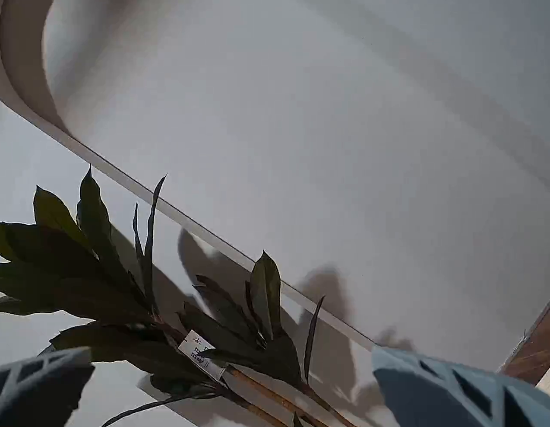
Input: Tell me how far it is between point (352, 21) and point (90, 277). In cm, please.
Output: About 105.0 cm, straight-line.
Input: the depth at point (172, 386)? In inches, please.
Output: It's 41.4 in away.
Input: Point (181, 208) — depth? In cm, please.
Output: 137.0 cm from the camera.
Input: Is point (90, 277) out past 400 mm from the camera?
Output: Yes
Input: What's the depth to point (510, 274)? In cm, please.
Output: Looks like 143.3 cm.
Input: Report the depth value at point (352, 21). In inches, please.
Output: Approximately 50.4 in.
